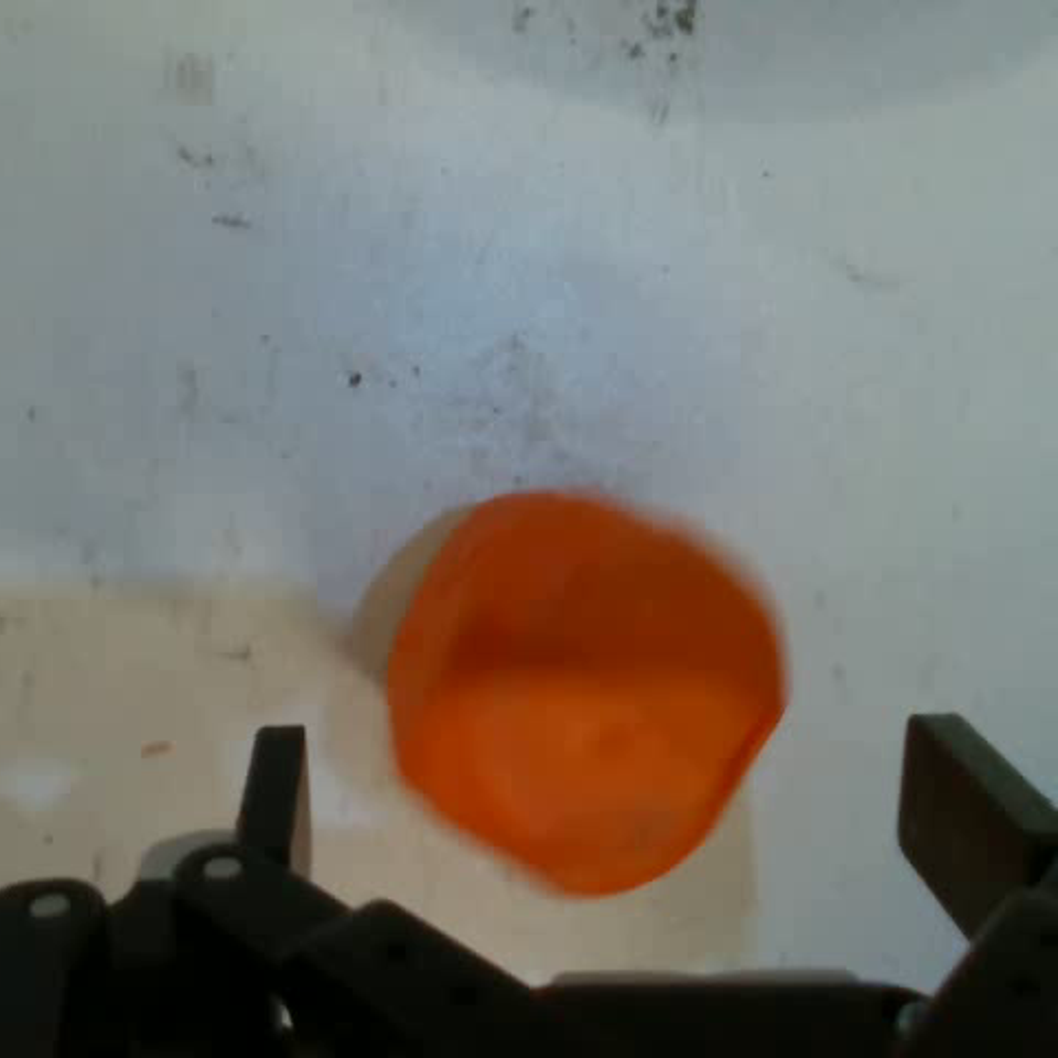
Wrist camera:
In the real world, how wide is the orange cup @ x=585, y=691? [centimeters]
Around 6.5 centimeters.

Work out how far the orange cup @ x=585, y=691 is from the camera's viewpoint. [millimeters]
Around 213 millimeters.

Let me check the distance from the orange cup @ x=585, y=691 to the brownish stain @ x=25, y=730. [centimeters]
Around 10.4 centimeters.

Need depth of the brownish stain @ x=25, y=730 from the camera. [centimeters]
Around 24.7 centimeters.

